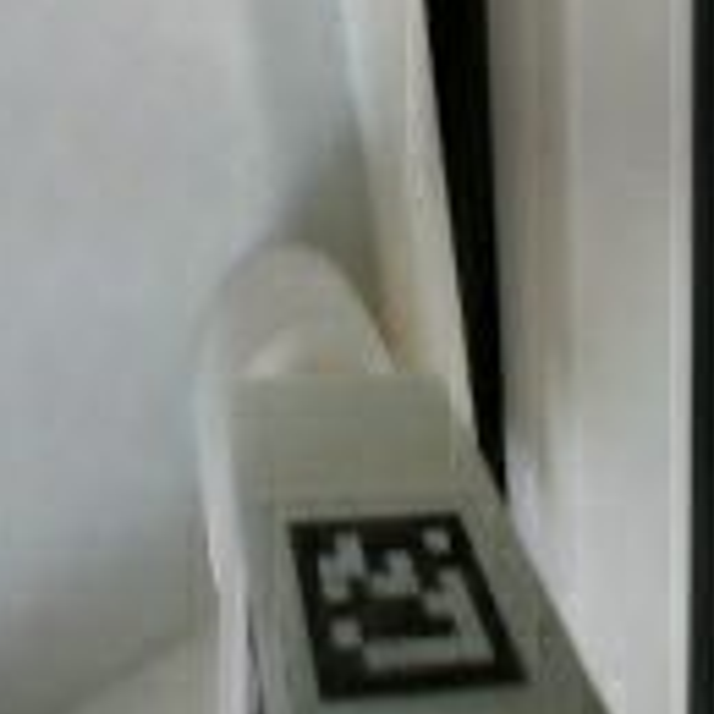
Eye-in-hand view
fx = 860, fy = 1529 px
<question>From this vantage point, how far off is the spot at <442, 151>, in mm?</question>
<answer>155 mm</answer>
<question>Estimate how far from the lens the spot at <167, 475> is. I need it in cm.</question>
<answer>15.3 cm</answer>
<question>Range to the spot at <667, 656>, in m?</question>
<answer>0.153 m</answer>
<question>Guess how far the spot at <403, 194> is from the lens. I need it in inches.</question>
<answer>5.9 in</answer>
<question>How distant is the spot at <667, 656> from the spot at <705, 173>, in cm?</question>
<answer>5.5 cm</answer>
